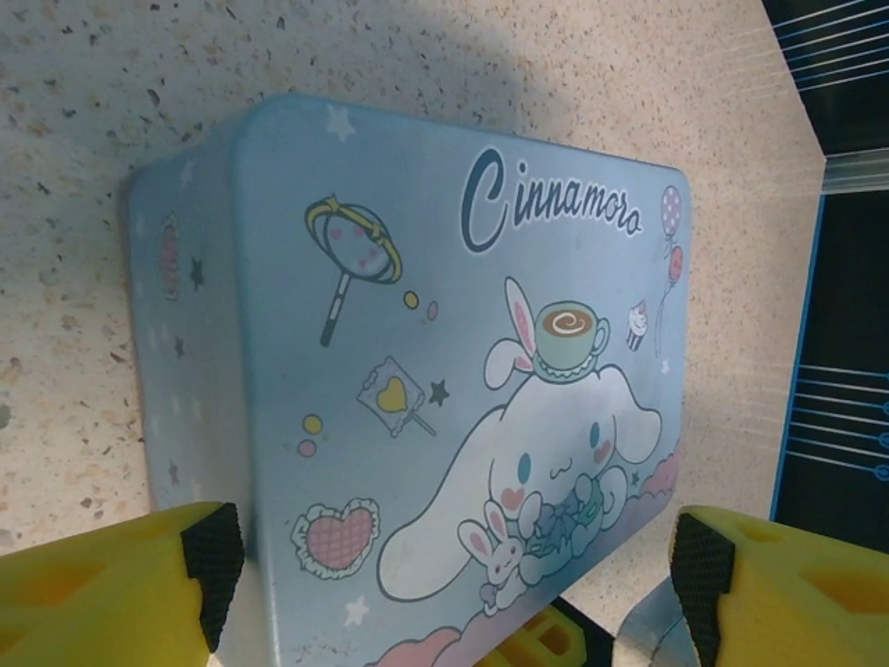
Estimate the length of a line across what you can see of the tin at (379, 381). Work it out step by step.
Real size ≈ 17.7 cm
Edge pixels: (142, 381), (682, 381)
Apparent size = 682 − 142 = 540 px
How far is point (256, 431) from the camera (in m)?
0.090
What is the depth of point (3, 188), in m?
0.120
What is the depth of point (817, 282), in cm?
69.9
